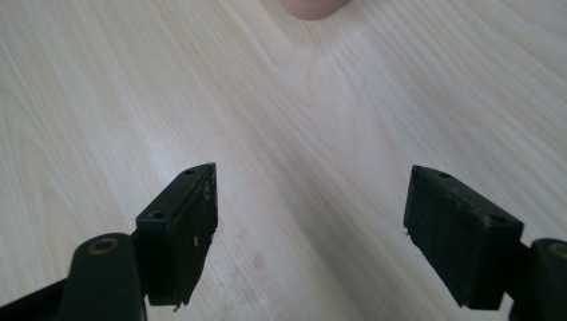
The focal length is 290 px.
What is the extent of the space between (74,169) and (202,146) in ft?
0.275

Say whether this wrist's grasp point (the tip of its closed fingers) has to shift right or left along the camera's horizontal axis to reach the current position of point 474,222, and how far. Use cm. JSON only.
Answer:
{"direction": "right", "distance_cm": 3.5}

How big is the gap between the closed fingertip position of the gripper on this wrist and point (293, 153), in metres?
0.051

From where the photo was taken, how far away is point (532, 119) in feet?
0.485

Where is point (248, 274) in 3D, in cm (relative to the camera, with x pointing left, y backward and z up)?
(1.8, -15.4, -6.1)

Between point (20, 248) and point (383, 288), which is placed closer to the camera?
point (383, 288)

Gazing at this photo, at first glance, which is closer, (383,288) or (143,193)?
(383,288)

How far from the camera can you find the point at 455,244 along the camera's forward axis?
0.242 feet

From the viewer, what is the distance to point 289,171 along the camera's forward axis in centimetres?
16.1

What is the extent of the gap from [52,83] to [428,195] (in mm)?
232

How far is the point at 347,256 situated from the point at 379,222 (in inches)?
0.94

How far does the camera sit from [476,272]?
6.7 centimetres

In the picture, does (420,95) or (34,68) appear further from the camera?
(34,68)

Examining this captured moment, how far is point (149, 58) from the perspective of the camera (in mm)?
186

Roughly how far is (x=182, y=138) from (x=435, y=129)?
14.2 centimetres

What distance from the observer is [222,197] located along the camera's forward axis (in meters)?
0.163

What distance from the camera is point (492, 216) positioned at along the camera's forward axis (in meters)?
0.065

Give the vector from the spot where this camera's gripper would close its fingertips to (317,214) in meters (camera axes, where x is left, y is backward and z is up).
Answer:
(-0.010, -0.042, -0.022)

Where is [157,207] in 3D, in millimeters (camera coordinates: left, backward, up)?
(30, -69, -11)

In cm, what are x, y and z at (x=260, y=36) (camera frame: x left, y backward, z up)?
(1.4, -17.8, 7.6)

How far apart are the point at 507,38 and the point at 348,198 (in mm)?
124

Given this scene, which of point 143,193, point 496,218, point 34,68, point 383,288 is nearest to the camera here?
point 496,218

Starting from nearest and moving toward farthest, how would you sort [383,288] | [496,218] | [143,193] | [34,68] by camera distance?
[496,218] → [383,288] → [143,193] → [34,68]

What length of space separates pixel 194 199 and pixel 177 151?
10.3cm

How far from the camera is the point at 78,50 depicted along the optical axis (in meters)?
0.195

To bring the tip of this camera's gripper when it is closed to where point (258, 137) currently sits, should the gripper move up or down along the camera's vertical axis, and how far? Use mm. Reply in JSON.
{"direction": "up", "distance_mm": 20}

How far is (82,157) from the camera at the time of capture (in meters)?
0.180
